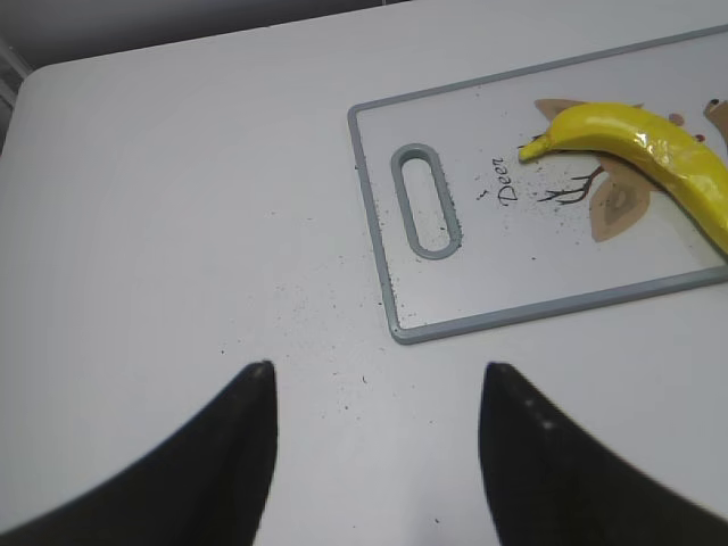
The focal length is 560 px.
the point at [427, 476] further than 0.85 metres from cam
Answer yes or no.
No

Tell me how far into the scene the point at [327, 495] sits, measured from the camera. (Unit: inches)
Maybe 14.0 inches.

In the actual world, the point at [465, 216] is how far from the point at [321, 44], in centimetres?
It comes to 24.1 centimetres.

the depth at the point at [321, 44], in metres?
I'd say 0.545 metres.

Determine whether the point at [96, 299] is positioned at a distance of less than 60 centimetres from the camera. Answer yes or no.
Yes

